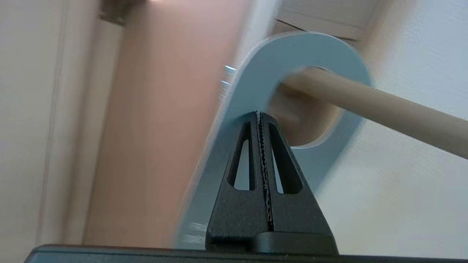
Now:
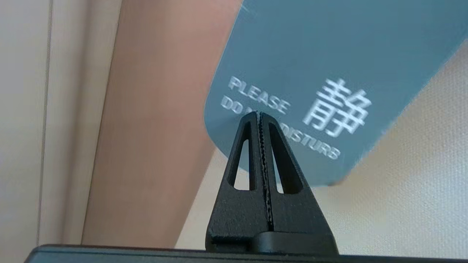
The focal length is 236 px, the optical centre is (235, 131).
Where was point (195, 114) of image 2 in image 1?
[174, 173]
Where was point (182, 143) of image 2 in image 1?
[165, 197]
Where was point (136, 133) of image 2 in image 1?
[127, 186]
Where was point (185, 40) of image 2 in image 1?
[165, 114]
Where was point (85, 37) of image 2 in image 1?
[83, 108]
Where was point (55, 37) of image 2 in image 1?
[59, 112]
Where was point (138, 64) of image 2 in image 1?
[128, 128]
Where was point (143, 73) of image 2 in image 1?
[132, 136]
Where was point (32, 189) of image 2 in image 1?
[31, 241]
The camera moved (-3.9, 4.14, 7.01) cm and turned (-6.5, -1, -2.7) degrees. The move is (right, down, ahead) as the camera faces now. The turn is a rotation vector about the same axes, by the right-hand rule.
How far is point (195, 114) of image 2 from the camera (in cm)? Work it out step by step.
In image 1: (174, 173)
Lens distortion: small
Corrected for the turn = (174, 173) rotated by (6.5, 1, 2.7) degrees = (178, 143)
Disparity in y = 143 - 114 = 29 px
Pixels from centre = 143 - 131 = 12 px
Depth = (focal length × move down - pixels from centre × move ahead) / disparity = (236 × 4.14 - 12 × 7.01) / 29 = (977.04 - 84.12) / 29 = 892.92 / 29 = 30.8 cm
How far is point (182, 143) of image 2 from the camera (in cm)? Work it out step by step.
In image 1: (165, 197)
Lens distortion: small
Corrected for the turn = (165, 197) rotated by (6.5, 1, 2.7) degrees = (169, 166)
Disparity in y = 166 - 143 = 23 px
Pixels from centre = 166 - 131 = 35 px
Depth = (focal length × move down - pixels from centre × move ahead) / disparity = (236 × 4.14 - 35 × 7.01) / 23 = (977.04 - 245.35) / 23 = 731.69 / 23 = 31.8 cm
